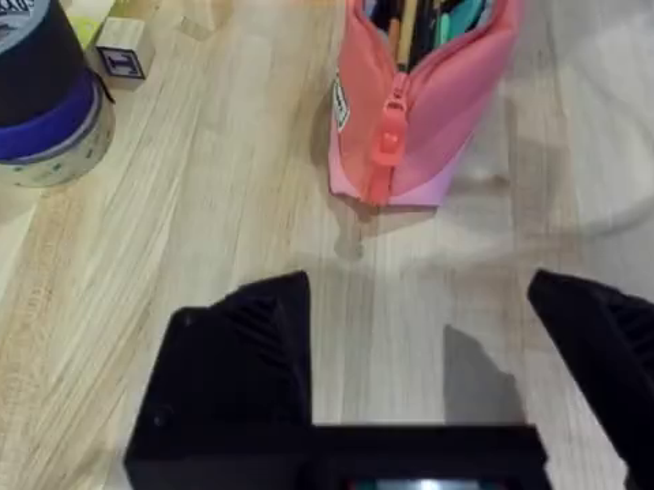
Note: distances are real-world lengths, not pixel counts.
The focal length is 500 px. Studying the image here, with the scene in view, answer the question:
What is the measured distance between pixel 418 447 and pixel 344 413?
7.85 inches

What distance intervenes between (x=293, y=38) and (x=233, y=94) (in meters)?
0.07

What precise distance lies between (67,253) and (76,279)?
0.066 feet

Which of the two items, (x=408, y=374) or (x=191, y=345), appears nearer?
(x=191, y=345)

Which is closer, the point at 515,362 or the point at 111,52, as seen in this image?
the point at 515,362

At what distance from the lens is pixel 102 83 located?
34.9 cm

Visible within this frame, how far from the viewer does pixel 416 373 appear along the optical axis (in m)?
0.29

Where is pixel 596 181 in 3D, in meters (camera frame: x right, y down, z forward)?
(0.191, -0.045, 0.361)

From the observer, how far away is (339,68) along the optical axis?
0.31 meters

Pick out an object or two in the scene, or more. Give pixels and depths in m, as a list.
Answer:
- pouch (421, 101): 0.275 m
- small wooden cube (124, 51): 0.352 m

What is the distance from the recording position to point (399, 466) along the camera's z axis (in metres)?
0.09

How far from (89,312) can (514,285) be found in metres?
0.27

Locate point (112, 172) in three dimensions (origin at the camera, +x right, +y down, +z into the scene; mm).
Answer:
(-149, -51, 340)

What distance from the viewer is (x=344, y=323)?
0.30 metres

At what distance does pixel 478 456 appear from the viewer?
0.09 metres

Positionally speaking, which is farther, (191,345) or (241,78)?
(241,78)

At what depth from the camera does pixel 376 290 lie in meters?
0.32

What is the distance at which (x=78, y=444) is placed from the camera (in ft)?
0.87
